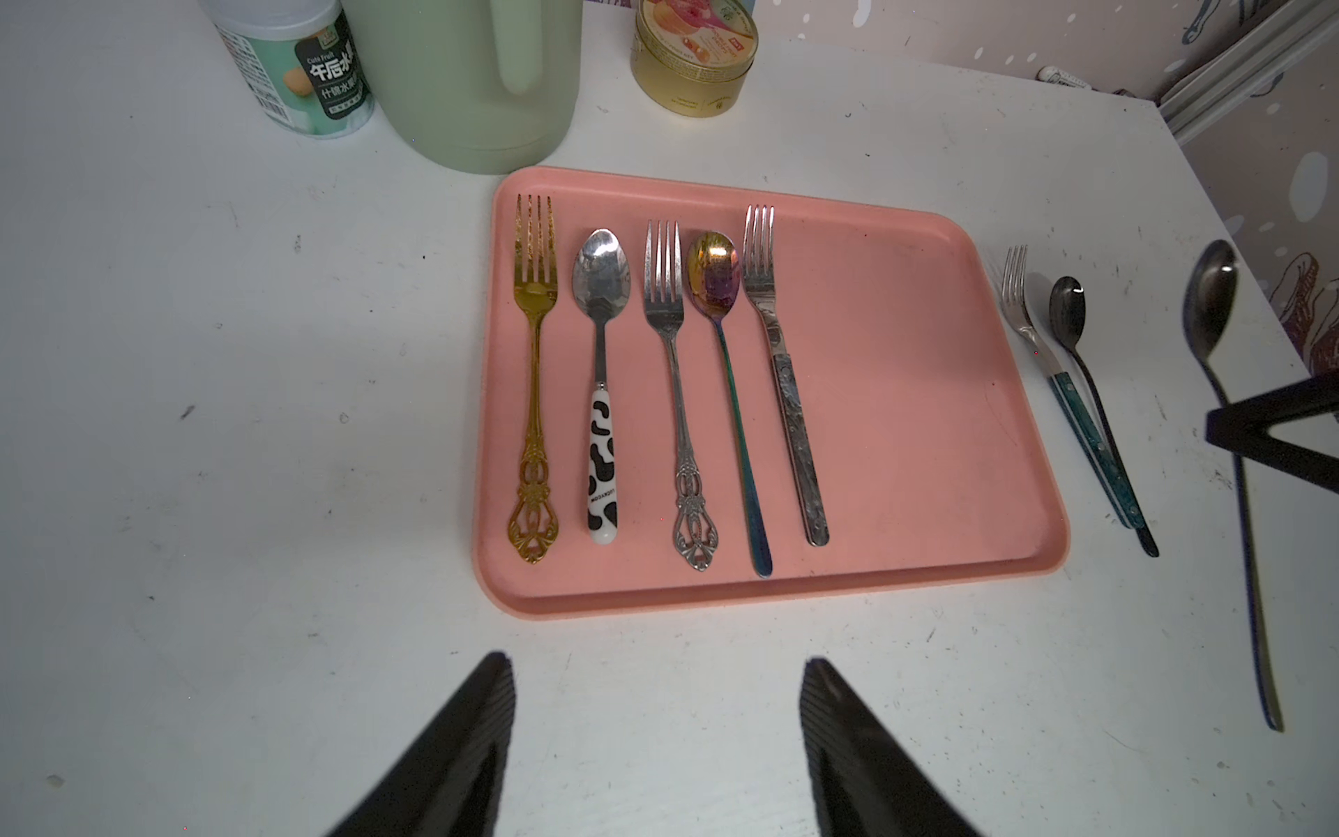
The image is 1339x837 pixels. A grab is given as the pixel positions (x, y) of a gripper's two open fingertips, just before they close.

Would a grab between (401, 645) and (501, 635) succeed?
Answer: No

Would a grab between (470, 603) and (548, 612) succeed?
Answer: No

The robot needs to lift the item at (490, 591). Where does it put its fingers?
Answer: [[489, 633], [529, 582]]

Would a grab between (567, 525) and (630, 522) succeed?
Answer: No

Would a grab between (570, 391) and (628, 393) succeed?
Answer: Yes

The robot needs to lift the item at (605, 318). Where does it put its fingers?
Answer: [[566, 383], [633, 389]]

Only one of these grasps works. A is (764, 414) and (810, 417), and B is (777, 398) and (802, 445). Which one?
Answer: A

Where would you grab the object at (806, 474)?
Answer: [[766, 423], [812, 420]]

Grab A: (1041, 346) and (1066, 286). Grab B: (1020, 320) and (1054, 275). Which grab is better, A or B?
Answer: A

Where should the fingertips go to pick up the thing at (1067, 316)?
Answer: [[1020, 296], [1096, 334]]

